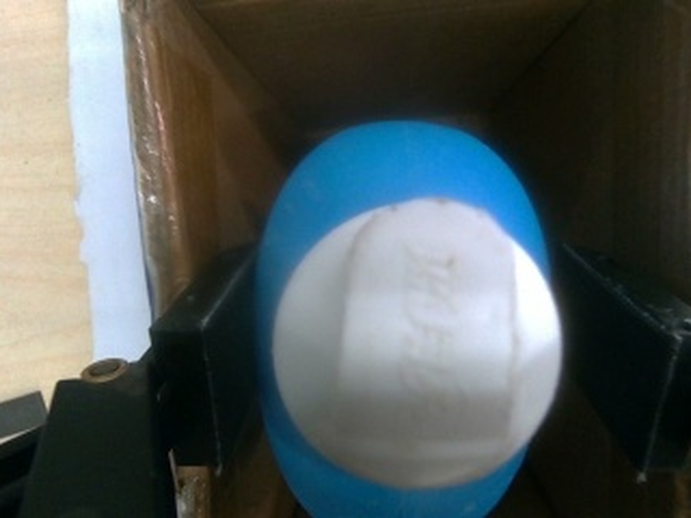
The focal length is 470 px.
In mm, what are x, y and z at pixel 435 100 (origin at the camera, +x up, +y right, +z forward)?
(67, 38, 197)

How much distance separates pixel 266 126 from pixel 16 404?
0.250m

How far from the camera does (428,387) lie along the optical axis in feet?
0.216

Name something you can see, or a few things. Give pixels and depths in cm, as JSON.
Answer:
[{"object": "blue-and-white bottle", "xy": [409, 335], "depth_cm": 6.6}]

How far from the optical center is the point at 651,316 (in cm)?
6.5

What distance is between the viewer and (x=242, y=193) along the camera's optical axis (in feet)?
0.434

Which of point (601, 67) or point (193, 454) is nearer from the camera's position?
point (193, 454)

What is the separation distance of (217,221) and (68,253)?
0.746 feet

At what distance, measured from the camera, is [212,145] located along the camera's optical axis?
112 millimetres

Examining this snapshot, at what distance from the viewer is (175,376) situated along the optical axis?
6.8 cm

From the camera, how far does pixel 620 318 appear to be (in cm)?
7.1

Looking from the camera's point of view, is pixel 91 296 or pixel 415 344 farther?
pixel 91 296

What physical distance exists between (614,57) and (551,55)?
41 millimetres

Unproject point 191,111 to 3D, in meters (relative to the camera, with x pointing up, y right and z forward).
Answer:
(0.032, -0.033, 0.102)

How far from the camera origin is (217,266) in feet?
0.282

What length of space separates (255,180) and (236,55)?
36 millimetres

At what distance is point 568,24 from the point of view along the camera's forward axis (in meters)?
0.127

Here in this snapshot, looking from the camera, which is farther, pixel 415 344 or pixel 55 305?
pixel 55 305
